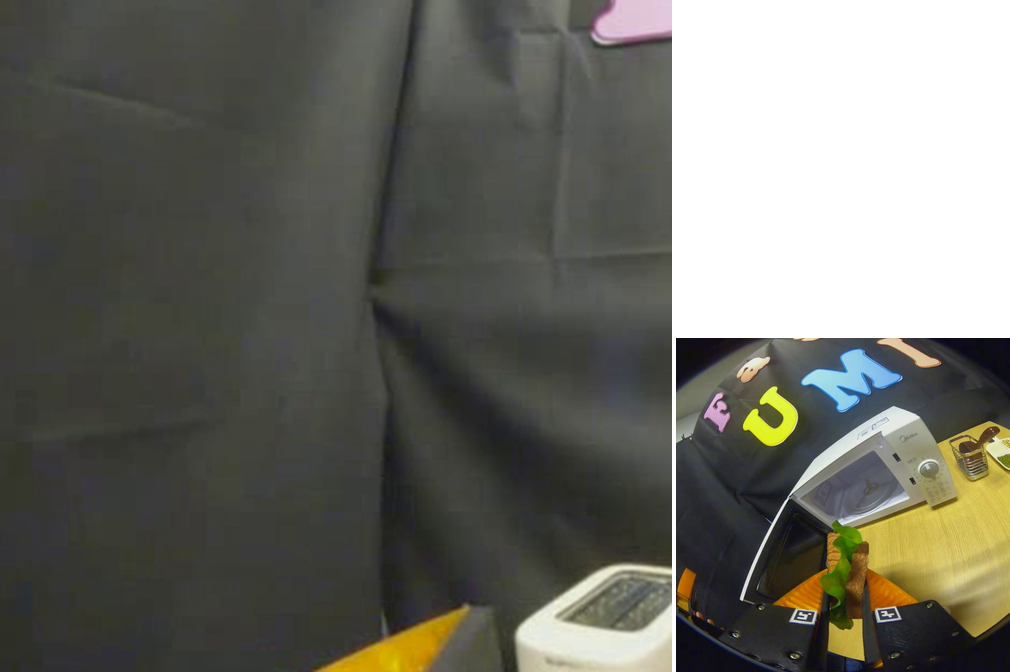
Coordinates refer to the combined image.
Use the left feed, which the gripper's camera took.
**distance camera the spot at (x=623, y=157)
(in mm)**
The spot at (x=623, y=157) sits about 855 mm away.

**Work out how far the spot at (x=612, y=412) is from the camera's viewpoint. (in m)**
That's 0.823 m.

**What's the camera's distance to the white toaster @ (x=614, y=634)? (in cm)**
That's 50.0 cm.

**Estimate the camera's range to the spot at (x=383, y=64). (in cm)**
104.3 cm or so.

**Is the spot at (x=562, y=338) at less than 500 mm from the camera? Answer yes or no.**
No.

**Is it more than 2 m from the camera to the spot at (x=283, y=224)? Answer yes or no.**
No.

